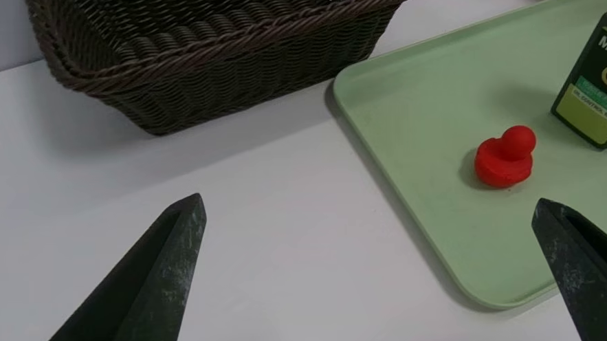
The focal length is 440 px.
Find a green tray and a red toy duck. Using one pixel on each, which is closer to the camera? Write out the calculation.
Green tray: at (433, 97), depth ~ 41.6 cm
Red toy duck: at (503, 159), depth ~ 35.1 cm
Comparison: 35.1 < 41.6
Closer: red toy duck
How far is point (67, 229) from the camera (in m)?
0.353
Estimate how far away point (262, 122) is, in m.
0.407
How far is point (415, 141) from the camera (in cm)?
39.0
